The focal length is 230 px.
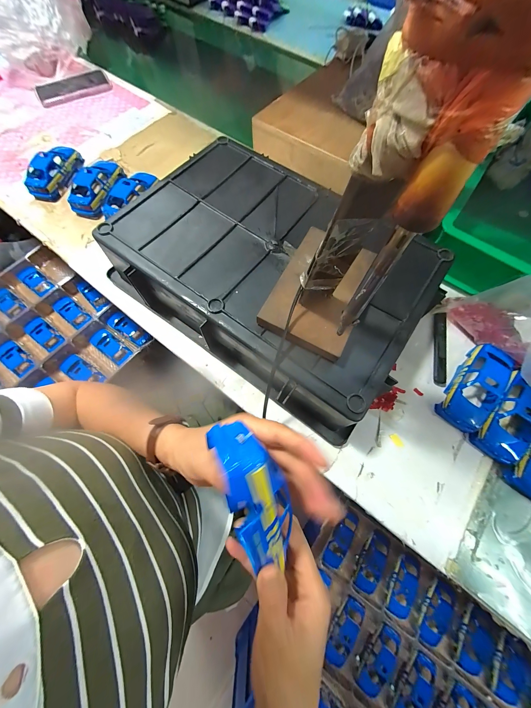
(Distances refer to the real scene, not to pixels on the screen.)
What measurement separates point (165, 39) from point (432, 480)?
1.292 metres

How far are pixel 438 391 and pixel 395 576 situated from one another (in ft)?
1.767

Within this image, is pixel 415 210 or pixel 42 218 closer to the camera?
pixel 415 210

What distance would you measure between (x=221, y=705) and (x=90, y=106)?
1747 millimetres

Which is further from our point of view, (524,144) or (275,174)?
(524,144)

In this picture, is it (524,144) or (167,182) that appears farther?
(524,144)

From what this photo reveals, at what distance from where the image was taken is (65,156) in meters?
0.481

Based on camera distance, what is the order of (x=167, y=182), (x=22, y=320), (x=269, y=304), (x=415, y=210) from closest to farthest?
(x=415, y=210), (x=269, y=304), (x=167, y=182), (x=22, y=320)

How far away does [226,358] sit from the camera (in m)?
0.348

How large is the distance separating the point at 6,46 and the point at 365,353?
107.2cm

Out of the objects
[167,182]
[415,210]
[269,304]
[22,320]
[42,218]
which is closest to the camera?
[415,210]

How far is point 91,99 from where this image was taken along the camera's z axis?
0.574 m

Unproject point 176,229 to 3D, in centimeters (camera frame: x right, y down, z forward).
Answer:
(-12.1, -16.9, 32.0)

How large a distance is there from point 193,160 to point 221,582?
0.662 metres

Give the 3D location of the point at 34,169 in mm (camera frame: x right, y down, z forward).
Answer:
(-447, -357, 454)

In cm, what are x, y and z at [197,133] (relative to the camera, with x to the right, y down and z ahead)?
(-15.3, -49.5, 52.7)

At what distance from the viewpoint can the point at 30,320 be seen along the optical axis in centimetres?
60.7

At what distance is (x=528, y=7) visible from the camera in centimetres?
6.1

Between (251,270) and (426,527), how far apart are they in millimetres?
384

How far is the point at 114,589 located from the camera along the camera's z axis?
178 millimetres

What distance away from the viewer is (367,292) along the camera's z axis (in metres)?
0.160

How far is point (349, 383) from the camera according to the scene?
9.96 inches

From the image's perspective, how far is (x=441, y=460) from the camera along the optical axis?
1.024ft
